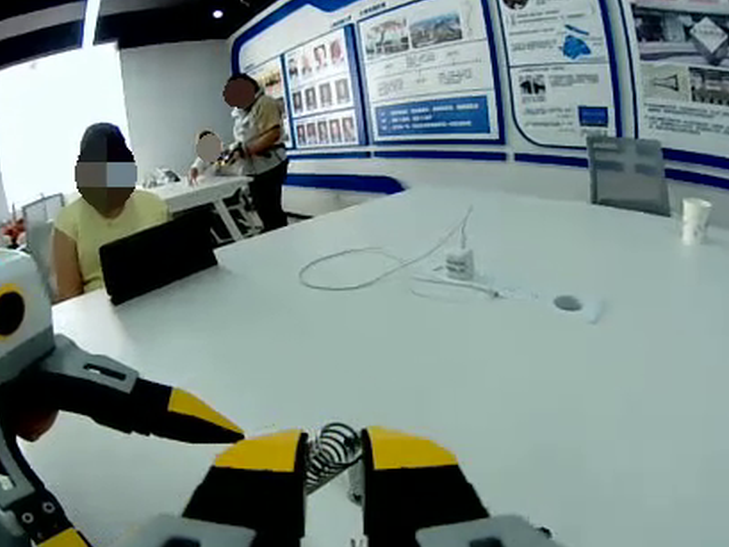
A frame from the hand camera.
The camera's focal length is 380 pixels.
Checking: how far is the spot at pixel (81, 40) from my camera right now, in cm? 275 cm
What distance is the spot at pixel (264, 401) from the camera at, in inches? 13 in
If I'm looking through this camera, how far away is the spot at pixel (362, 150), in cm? 307 cm
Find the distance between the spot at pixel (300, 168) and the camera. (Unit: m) 3.86 m
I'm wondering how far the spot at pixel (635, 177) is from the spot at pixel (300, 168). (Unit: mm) 3237 mm
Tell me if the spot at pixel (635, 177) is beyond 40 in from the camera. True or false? true
